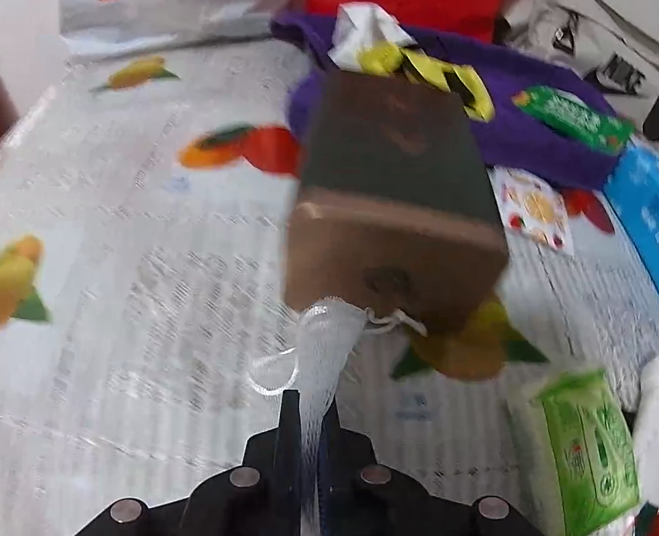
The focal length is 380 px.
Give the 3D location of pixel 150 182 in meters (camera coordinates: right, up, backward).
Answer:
(-0.106, 0.053, -0.205)

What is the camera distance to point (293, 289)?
0.497ft

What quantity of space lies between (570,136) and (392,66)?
0.596ft

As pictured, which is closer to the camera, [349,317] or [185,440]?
[185,440]

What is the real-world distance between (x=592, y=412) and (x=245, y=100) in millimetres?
294

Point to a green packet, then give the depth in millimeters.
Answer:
(571,118), 286 millimeters

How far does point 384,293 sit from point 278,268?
0.056 m

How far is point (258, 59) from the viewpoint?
0.320 meters

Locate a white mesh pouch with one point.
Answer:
[324, 333]

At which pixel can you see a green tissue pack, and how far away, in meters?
[583, 451], 0.112 meters

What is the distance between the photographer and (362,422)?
0.138 metres

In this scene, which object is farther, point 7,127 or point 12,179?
point 7,127

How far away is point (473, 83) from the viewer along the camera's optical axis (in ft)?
0.866

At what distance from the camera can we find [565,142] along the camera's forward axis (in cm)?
23.4

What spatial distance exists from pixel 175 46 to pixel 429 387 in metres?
0.397

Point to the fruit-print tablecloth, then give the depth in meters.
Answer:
(96,272), 0.164 meters

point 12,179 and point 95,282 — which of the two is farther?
point 12,179

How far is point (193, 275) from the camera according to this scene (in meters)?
0.169

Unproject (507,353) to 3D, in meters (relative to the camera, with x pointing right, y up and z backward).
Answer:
(0.087, -0.039, -0.166)

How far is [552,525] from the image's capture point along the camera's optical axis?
0.342 ft

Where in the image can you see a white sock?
(657, 414)

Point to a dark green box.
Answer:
(398, 198)

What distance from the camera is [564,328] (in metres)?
0.179
